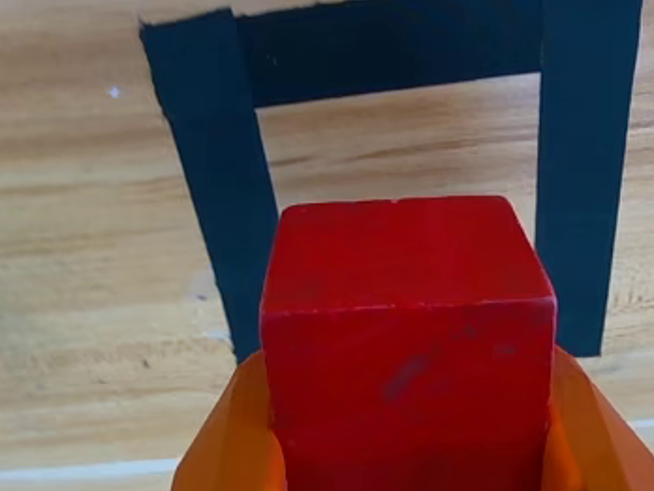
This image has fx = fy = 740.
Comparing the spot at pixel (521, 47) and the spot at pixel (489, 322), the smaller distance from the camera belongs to the spot at pixel (489, 322).
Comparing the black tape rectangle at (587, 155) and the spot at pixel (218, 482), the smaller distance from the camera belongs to the spot at pixel (218, 482).
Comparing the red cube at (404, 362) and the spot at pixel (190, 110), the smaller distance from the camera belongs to the red cube at (404, 362).
